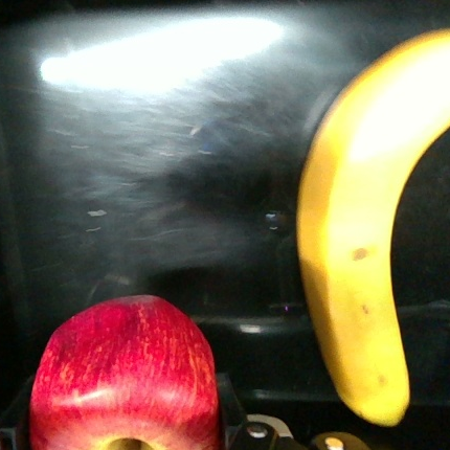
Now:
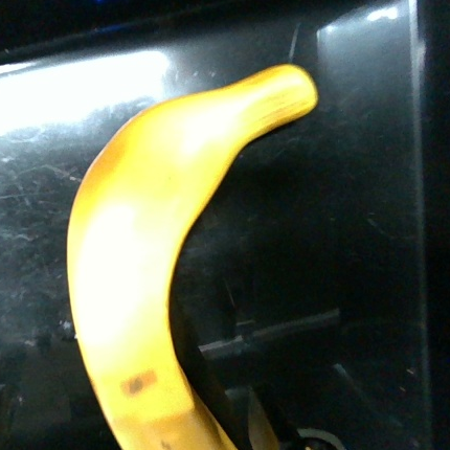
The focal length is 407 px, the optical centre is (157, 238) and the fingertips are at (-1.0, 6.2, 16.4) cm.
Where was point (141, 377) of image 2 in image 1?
[365, 250]
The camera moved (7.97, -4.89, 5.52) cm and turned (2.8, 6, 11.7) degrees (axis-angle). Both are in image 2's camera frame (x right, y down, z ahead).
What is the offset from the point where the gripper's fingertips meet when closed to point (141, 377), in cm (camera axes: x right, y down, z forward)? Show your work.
In image 1: (365, 250)
Lens distortion: small
Corrected for the turn = (365, 250) rotated by (-2.8, -6, -11.7) degrees = (314, 232)
Disparity in x = 314 - 141 = 173 px
Pixels from centre = 314 - 157 = 157 px
Depth = (focal length * move right - pixels from centre * move ahead) / disparity = (407 * 7.97 - 157 * 5.52) / 173 = (3243.79 - 866.64) / 173 = 2377.15 / 173 = 13.7 cm
Right of the camera = (x - centre x) * depth / focal length = (141 - 157) * 13.7 / 407 = -0.5 cm
Down from the camera = (y - centre y) * depth / focal length = (377 - 238) * 13.7 / 407 = 4.7 cm
From the fingertips = (right, down, depth) - fingertips = (-0.5, 4.7, 13.7) - (-1.0, 6.2, 16.4) = (0.5, -1.5, -2.7) cm
Between the fingers? maybe
